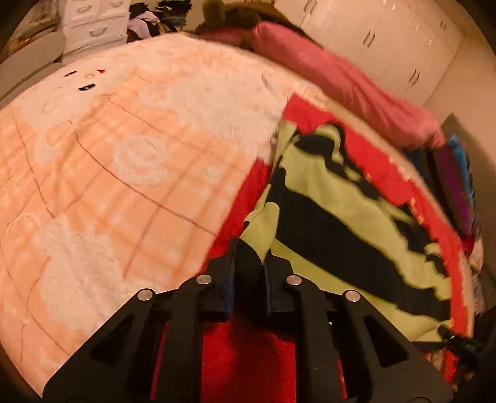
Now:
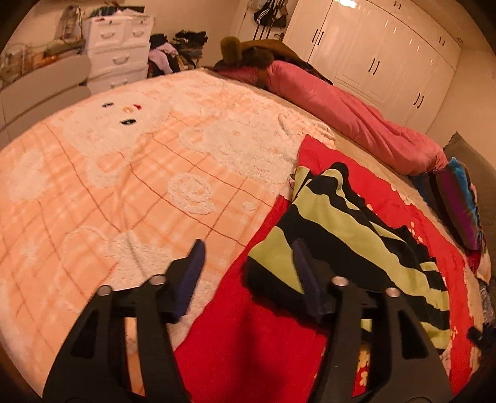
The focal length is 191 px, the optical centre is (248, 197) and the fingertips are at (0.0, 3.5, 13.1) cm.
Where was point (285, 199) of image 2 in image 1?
[265, 164]
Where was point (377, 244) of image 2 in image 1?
[383, 224]
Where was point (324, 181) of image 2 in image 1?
[317, 142]
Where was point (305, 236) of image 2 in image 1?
[290, 216]
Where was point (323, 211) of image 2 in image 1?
[316, 181]
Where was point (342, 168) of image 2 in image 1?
[337, 129]
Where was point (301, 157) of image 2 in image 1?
[286, 114]
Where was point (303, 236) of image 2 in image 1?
[287, 214]
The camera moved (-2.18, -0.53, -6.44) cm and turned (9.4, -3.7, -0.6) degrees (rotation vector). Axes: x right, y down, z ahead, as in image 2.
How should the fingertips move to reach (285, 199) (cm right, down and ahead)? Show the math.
Same point in image 1: (265, 164)
Lens distortion: small
Without the rotation = (265, 164) rotated by (-9.4, 3.7, 0.6) degrees = (277, 196)
Disparity in x = 277 - 285 = -8 px, too small to triangulate
Estimated depth ≈ 27.2 cm
Right of the camera ≈ 5.5 cm
Down from the camera ≈ 0.2 cm
Offset = (right, down, depth) - fingertips = (5.5, 0.2, 27.2) - (0.0, 3.5, 13.1) = (5.5, -3.3, 14.1) cm
Between the fingers? no
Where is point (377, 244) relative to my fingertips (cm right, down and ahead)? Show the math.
Same point in image 1: (383, 224)
Lens distortion: large, but it has little effect on this depth
Without the rotation = (383, 224) rotated by (-9.4, 3.7, 0.6) degrees = (408, 261)
Disparity in x = 408 - 377 = 31 px
Pixels from centre = 408 - 248 = 160 px
Depth = (focal length * move right - pixels from centre * move ahead) / disparity = (191 * (-2.18) - 160 * (-6.44)) / 31 = (-416.38 - (-1030.4)) / 31 = 614.02 / 31 = 19.8 cm
Right of the camera ≈ 16.5 cm
Down from the camera ≈ 6.0 cm
Offset = (right, down, depth) - fingertips = (16.5, 6.0, 19.8) - (0.0, 3.5, 13.1) = (16.5, 2.5, 6.7) cm
Between the fingers? no
